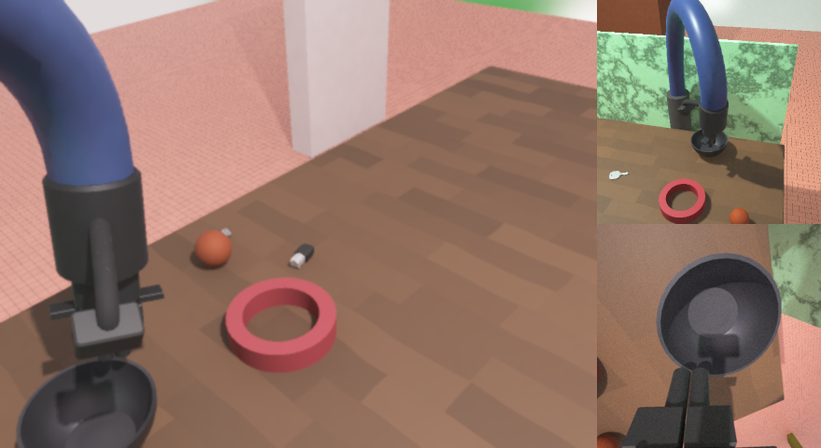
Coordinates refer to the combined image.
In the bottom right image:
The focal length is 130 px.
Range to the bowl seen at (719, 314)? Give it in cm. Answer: It's about 14.6 centimetres away.
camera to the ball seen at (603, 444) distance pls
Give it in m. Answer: About 0.175 metres.
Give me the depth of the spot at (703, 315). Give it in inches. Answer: Looks like 5.7 inches.
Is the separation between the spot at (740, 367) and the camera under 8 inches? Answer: yes
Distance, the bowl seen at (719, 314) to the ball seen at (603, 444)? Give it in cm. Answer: My estimate is 23.0 centimetres.
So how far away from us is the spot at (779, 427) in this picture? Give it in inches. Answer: I'd estimate 83.1 inches.
